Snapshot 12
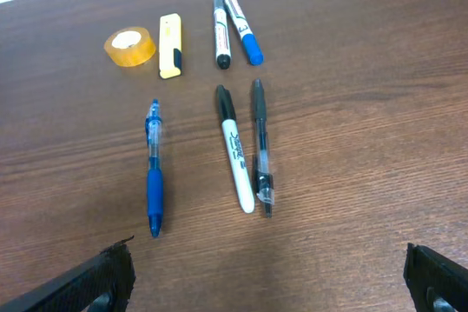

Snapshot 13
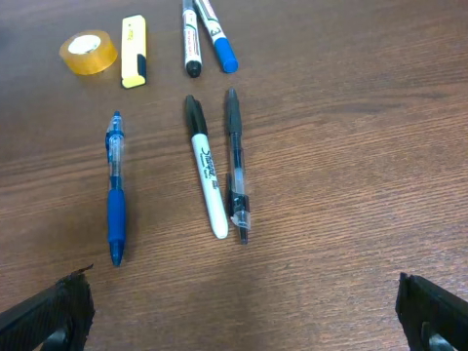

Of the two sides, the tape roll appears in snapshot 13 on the left.
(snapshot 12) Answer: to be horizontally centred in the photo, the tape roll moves right.
